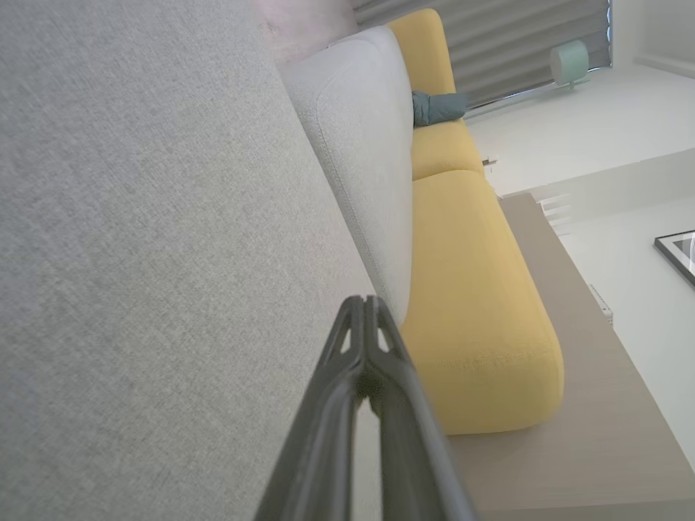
[request] Which object, the spot at pixel [153, 22] or the spot at pixel [575, 269], has more distance to the camera?
[reply] The more distant is the spot at pixel [575, 269].
[request] The spot at pixel [662, 32]: less than 2 meters from camera? True or false?
[reply] false
[request] Which one is more in the foreground, the spot at pixel [430, 327] or the spot at pixel [604, 183]?
[reply] The nearer one is the spot at pixel [430, 327].
[request] I'd like the distance from the camera to the spot at pixel [183, 407]. Report lengths in m.
[reply] The depth is 0.16 meters.
[request] The spot at pixel [528, 183] is how far from the camera (m)?
[reply] Roughly 1.93 meters.
[request] Now find how far the spot at pixel [183, 407] is from the spot at pixel [528, 183]. Report lengths in m.
[reply] Somewhere around 2.12 meters.
